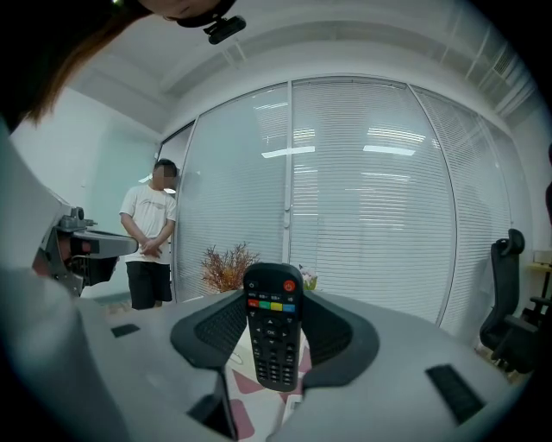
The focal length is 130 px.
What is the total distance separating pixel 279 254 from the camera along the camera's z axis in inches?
28.88

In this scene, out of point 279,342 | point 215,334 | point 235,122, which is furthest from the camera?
point 235,122

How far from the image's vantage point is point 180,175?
1078 mm

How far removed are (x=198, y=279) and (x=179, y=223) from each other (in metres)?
0.54

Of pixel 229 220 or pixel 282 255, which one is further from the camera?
pixel 229 220

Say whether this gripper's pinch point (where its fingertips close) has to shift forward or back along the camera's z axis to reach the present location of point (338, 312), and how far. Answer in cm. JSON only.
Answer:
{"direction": "back", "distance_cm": 4.1}

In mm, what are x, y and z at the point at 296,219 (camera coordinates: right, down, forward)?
(111, -27, 707)

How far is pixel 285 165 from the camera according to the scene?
0.76 metres

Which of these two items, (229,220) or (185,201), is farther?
(185,201)

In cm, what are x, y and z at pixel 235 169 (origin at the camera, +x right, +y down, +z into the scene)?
(-29.4, -39.5, 87.3)

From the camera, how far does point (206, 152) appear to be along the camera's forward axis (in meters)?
0.99

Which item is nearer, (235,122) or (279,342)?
(279,342)

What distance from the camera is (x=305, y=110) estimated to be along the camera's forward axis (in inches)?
28.90

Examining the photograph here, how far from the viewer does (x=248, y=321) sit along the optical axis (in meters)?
0.10

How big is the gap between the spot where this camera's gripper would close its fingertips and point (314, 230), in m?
0.60

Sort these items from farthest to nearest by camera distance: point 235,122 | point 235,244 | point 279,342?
point 235,122
point 235,244
point 279,342

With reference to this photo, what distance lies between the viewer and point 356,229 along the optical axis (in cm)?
60.3

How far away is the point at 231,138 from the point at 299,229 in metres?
0.90

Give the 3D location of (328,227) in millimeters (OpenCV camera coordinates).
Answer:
(271, 15, 650)

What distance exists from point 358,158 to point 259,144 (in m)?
0.65

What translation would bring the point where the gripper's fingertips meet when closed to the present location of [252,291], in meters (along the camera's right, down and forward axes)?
(-0.012, 0.001, -0.008)

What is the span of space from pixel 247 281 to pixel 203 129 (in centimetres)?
154.6

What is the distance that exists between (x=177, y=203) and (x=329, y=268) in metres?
1.37

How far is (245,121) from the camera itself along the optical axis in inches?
34.97

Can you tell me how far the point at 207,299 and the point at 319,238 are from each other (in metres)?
0.64

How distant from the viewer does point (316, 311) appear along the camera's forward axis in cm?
8.2

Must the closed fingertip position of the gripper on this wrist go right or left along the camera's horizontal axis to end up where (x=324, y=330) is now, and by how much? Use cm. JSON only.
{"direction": "right", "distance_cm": 4.0}
